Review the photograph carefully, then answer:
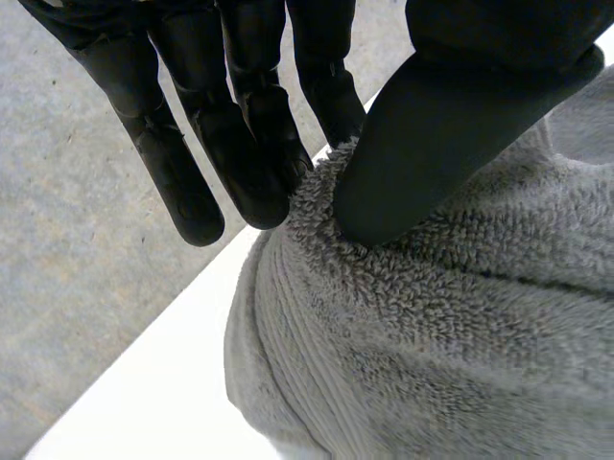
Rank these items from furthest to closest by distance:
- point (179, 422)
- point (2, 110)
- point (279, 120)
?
point (2, 110)
point (179, 422)
point (279, 120)

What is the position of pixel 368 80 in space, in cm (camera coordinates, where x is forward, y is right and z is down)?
(69.8, 11.3, -28.4)

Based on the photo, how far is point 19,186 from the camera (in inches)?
18.42

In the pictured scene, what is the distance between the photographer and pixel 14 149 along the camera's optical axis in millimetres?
458

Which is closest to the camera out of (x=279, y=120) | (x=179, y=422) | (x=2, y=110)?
(x=279, y=120)

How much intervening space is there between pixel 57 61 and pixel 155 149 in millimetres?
469

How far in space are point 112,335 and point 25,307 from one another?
0.12 meters

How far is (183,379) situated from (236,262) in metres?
0.18

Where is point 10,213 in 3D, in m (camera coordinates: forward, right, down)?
(0.468, -0.374, -0.025)

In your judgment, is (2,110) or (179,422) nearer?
(179,422)

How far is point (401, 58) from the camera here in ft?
2.38

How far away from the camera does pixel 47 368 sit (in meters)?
0.52

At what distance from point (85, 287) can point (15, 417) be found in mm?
197

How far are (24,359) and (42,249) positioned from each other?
6.06 inches

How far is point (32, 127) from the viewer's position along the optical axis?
46.3cm

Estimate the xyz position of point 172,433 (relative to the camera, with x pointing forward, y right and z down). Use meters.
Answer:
(0.355, -0.129, 0.191)

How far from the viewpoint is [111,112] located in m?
0.50

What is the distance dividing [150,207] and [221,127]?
47.0 centimetres

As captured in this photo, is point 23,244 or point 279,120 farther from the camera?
point 23,244

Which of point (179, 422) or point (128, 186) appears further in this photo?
point (128, 186)

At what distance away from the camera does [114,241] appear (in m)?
0.53

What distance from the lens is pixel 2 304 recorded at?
481 millimetres

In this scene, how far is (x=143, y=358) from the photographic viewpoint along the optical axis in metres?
0.51
